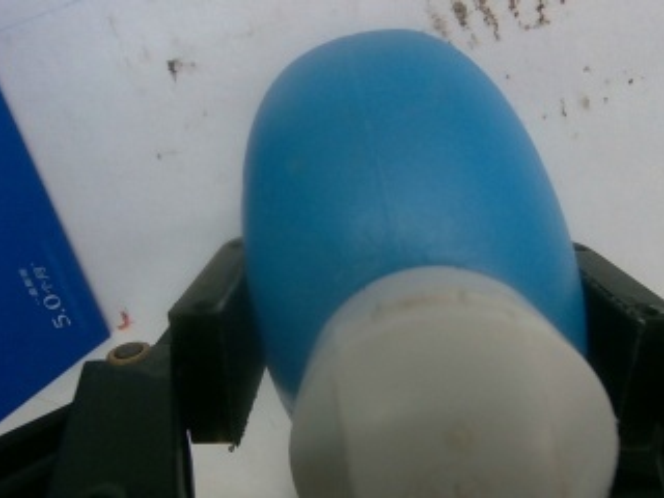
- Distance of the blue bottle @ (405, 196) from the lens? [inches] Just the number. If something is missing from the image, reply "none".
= 2.7
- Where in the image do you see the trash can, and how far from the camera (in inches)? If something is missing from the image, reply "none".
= none
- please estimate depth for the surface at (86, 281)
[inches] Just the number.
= 9.7
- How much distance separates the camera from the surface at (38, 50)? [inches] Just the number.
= 8.7
